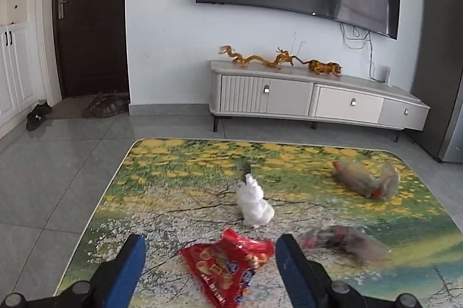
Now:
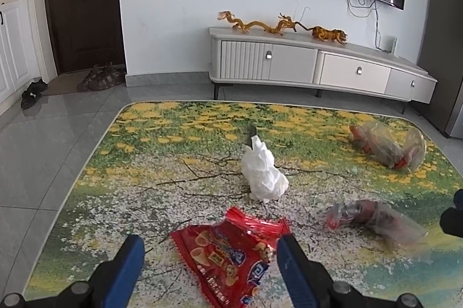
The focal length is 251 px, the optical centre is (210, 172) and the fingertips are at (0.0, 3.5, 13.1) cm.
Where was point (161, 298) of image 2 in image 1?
[172, 299]
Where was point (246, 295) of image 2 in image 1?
[238, 294]
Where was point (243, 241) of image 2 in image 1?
[236, 254]
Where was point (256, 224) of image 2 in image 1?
[246, 242]
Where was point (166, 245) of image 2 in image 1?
[176, 259]
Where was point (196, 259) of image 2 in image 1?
[200, 270]
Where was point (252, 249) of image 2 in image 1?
[243, 259]
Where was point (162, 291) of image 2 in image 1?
[173, 293]
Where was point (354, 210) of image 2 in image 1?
[329, 234]
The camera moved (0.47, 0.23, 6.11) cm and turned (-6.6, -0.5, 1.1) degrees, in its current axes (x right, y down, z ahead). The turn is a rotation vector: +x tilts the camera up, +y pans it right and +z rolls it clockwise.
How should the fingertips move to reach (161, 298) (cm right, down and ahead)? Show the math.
Match in image 1: (172, 299)
Lens distortion: too large to triangulate
Estimated depth ≈ 16.9 cm
Right of the camera ≈ -3.7 cm
Down from the camera ≈ 9.5 cm
From the fingertips = (right, down, depth) - fingertips = (-3.7, 9.5, 16.9) - (0.0, 3.5, 13.1) = (-3.7, 6.0, 3.8) cm
Is that point where the fingertips would close? no
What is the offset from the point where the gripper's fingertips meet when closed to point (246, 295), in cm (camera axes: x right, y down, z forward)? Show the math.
Match in image 1: (238, 294)
Lens distortion: too large to triangulate
Estimated depth ≈ 15.1 cm
Right of the camera ≈ 2.3 cm
Down from the camera ≈ 8.2 cm
From the fingertips = (right, down, depth) - fingertips = (2.3, 8.2, 15.1) - (0.0, 3.5, 13.1) = (2.3, 4.7, 2.0) cm
Is that point where the fingertips would close? no
